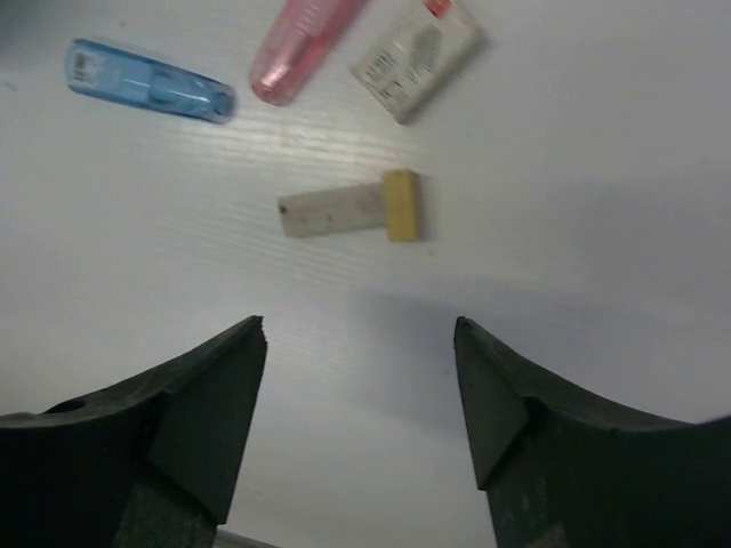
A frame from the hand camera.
the pink-capped cylinder fingertip range ... 14.4 cm
